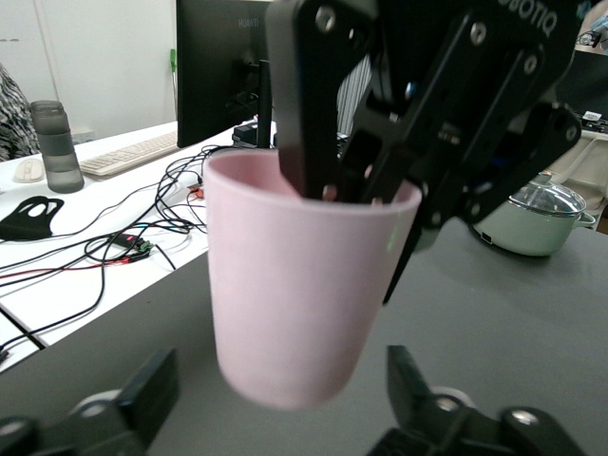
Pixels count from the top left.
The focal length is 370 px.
camera-to-spot at (551, 112) distance	166 millimeters
the spot at (82, 33) or the dark monitor at (222, 72) in front	the dark monitor at (222, 72)
lens-to-spot at (121, 43) distance	2147 millimeters
estimated 3D distance, the dark monitor at (222, 72) to the spot at (328, 395)	909 millimeters
nearest to cam (the spot at (466, 281)|the spot at (248, 348))	the spot at (248, 348)
nearer of the spot at (328, 395) and the spot at (102, 54)	the spot at (328, 395)
